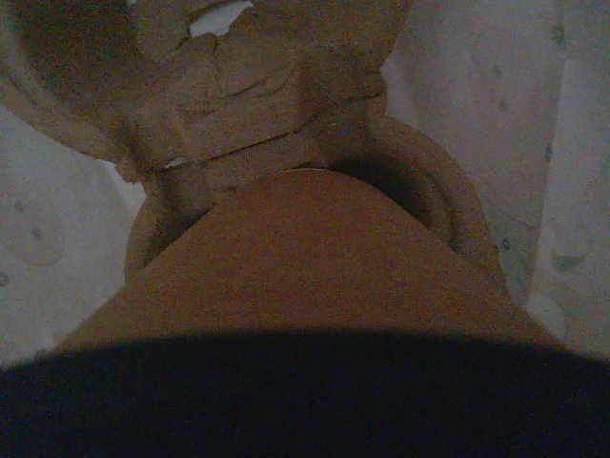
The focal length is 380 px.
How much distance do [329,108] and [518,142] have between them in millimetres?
78

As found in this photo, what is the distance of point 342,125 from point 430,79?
0.160ft

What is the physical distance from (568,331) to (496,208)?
0.069 m

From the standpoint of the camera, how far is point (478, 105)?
0.127 m

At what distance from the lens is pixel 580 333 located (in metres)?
0.159

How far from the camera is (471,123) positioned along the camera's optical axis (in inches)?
5.11

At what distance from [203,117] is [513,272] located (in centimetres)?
13.2

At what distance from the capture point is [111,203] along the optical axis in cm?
14.6

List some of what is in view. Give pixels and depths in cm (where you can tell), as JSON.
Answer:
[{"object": "pulp cup carrier", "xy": [277, 86], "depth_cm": 8.9}, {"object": "round socket", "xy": [434, 196]}, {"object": "takeout coffee", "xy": [305, 259]}]

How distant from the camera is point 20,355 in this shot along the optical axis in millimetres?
176

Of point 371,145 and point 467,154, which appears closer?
point 371,145

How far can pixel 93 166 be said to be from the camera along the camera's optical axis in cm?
14.1

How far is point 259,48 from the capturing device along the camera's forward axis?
3.52 inches

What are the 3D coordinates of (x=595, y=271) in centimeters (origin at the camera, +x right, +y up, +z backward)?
(11.7, -1.7, -14.8)

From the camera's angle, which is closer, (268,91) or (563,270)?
(268,91)

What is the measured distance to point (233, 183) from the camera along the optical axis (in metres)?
0.099

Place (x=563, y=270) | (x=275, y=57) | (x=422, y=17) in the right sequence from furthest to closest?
(x=563, y=270) > (x=422, y=17) > (x=275, y=57)

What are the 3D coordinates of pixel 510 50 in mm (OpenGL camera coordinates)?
(67, 58, -121)
